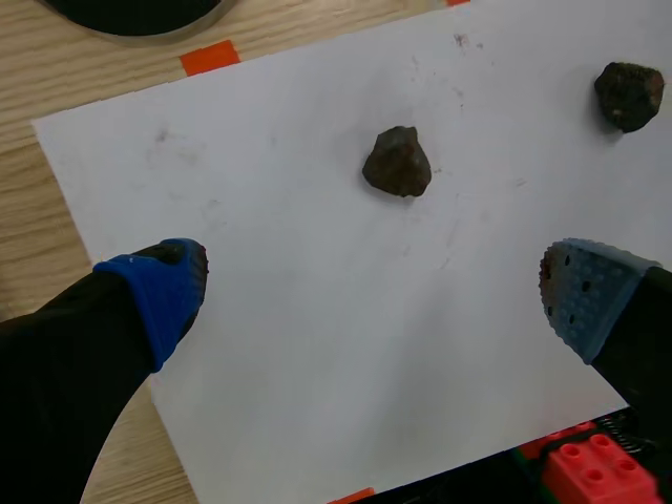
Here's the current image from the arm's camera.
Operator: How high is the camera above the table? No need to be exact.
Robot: The camera is 17 centimetres above the table.
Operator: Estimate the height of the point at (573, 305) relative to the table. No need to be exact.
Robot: Relative to the table, the height of the point at (573, 305) is 9 centimetres.
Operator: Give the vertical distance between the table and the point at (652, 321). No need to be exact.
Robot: Measured up from the table, the point at (652, 321) is at 11 centimetres.
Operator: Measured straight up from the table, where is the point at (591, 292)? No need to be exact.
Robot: Relative to the table, the height of the point at (591, 292) is 9 centimetres.
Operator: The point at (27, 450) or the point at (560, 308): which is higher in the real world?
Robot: The one that's higher is the point at (27, 450).
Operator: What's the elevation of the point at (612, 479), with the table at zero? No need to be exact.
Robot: Relative to the table, the height of the point at (612, 479) is 2 centimetres.
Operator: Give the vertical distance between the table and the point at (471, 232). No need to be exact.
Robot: Relative to the table, the height of the point at (471, 232) is 0 centimetres.
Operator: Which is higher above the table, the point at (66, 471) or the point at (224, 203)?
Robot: The one that's higher is the point at (66, 471).
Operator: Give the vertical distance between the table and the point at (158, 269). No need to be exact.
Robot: Relative to the table, the height of the point at (158, 269) is 8 centimetres.
